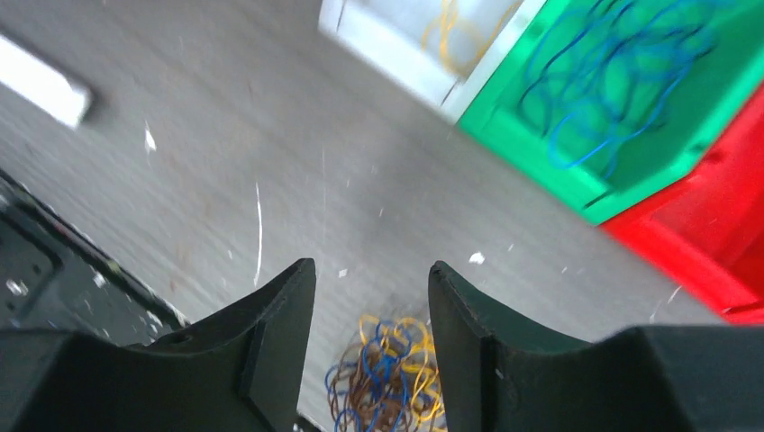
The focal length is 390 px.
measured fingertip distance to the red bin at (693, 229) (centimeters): 28.1
